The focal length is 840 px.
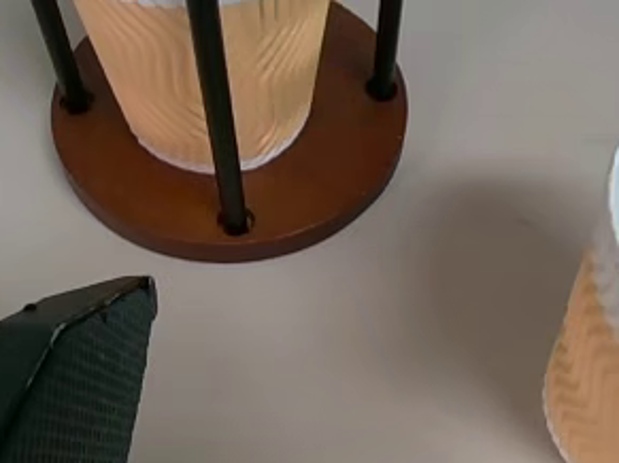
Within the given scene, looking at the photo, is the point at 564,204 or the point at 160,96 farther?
the point at 564,204

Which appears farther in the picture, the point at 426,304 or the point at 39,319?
the point at 426,304

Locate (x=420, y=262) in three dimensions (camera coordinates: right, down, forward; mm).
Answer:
(30, 9, 229)

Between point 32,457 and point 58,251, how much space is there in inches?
6.57

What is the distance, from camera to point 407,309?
221 millimetres

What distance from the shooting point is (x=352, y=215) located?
23.2cm

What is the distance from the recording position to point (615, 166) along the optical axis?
0.465 feet

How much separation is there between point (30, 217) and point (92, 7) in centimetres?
7.6

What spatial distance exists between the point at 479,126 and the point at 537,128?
0.018 metres

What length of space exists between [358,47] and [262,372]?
4.21 inches

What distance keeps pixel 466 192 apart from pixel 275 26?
84 millimetres

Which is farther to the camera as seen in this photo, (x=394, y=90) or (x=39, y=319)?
(x=394, y=90)

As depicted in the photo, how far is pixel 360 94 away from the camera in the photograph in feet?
0.816

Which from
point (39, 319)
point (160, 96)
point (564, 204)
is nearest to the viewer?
point (39, 319)

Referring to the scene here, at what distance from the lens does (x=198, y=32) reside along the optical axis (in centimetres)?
16.5

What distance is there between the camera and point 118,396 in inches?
3.66

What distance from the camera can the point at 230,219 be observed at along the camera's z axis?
0.712 feet

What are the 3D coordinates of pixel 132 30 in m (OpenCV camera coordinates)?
(-0.038, -0.043, 0.182)

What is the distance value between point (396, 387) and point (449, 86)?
0.103 metres

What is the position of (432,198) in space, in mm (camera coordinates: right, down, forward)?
(36, -9, 240)

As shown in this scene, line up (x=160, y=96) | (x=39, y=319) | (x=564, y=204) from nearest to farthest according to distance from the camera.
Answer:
(x=39, y=319) → (x=160, y=96) → (x=564, y=204)

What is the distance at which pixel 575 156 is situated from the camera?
249 millimetres

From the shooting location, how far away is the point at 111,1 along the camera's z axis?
17.5 cm
